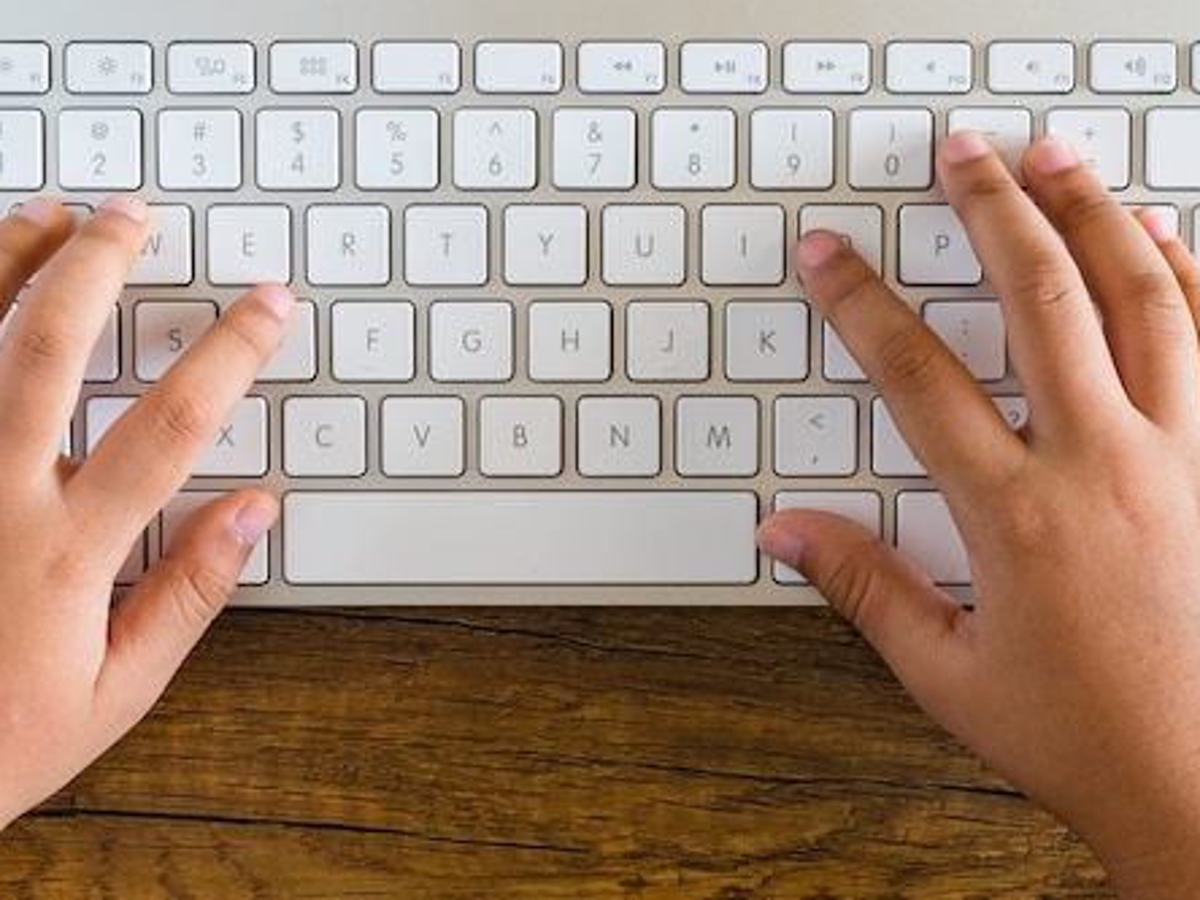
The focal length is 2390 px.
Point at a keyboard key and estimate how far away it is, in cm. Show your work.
Position in the image: (520, 539)
Endpoints: (282, 539), (747, 539)
Span in the image = 747 − 282 = 465 px
Actual span ≈ 9.0 cm
Distance from the camera = focal length × actual span ÷ span in the image = 2390 × 9.0 ÷ 465 = 46.3 cm
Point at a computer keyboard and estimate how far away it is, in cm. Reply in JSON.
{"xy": [563, 214], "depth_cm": 46.0}
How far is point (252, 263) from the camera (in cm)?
46.1
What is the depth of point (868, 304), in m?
0.45
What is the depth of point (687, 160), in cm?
46.1
